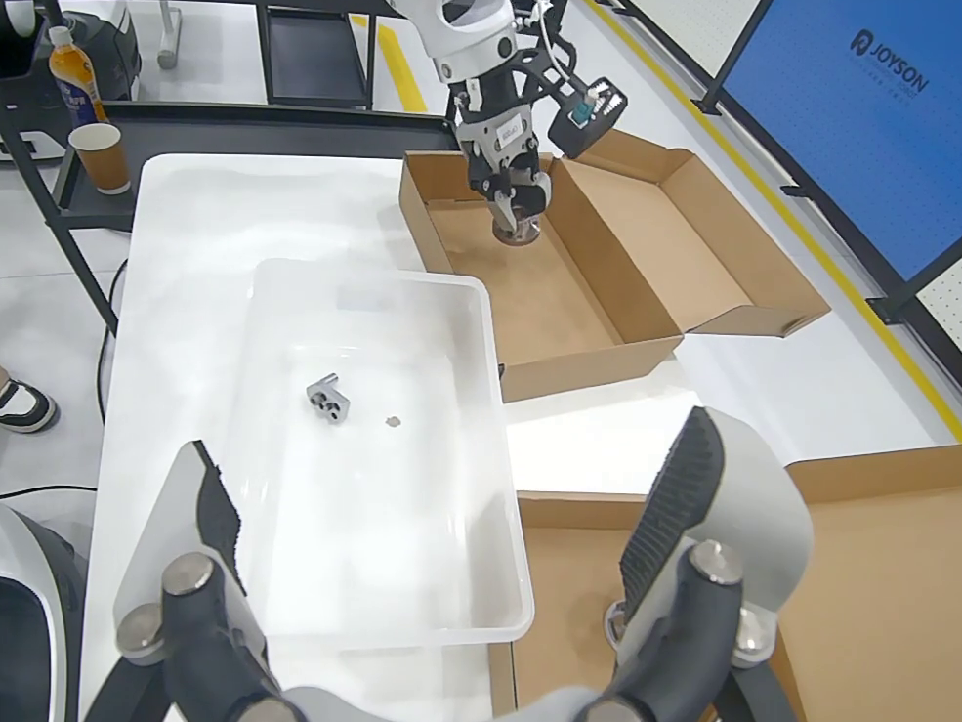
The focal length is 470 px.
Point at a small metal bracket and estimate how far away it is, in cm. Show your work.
Position in the image: (325, 397)
Edges: (319, 380), (339, 423)
Size in the image = √((339 - 319)² + (423 - 380)²) = 47 px
Real size ≈ 4.5 cm
Distance = focal length × real size / size in the image = 470 × 4.5 / 47 = 45.0 cm
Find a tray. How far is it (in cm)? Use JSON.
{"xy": [477, 308], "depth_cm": 40.8}
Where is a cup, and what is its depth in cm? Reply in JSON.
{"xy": [96, 157], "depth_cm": 75.0}
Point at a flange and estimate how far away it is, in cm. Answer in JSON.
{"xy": [518, 233], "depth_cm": 53.4}
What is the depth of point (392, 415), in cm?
43.1
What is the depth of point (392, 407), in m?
0.435
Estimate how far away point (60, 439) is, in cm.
102.0
